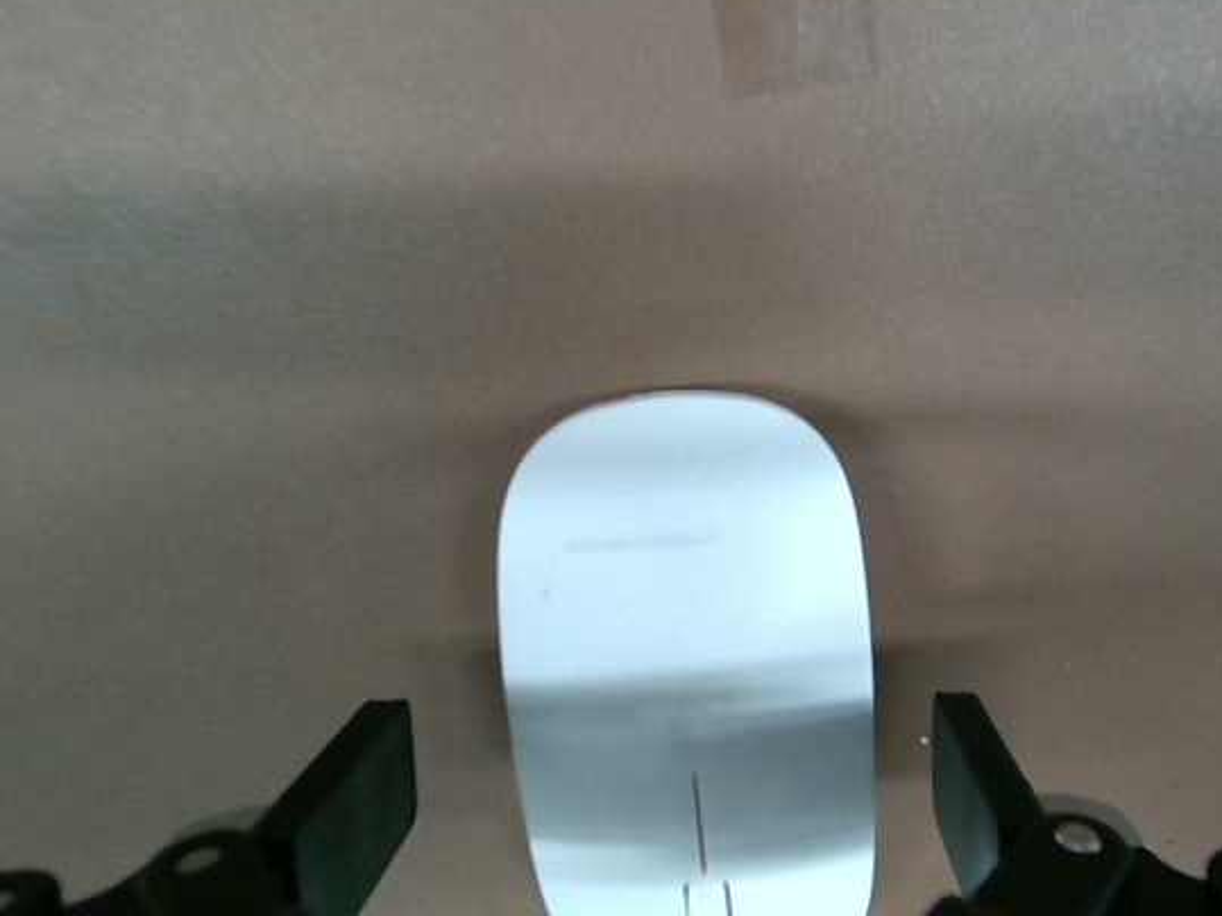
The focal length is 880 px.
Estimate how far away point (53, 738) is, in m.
0.156
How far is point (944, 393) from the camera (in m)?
0.144
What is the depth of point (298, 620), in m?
0.152
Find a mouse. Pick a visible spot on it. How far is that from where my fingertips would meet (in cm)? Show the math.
Where the fingertips would meet: at (677, 713), depth ≈ 16.4 cm
Mouse: at (688, 611), depth ≈ 14.2 cm
Ahead = object depth − fingertip depth = 14.2 − 16.4 = -2.2 cm
Right of the fingertips ≈ 0.3 cm
Down from the fingertips ≈ -2.5 cm
Total distance = √(ahead² + right² + down²) = √((-2.2)² + 0.3² + (-2.5)²) = 3.3 cm
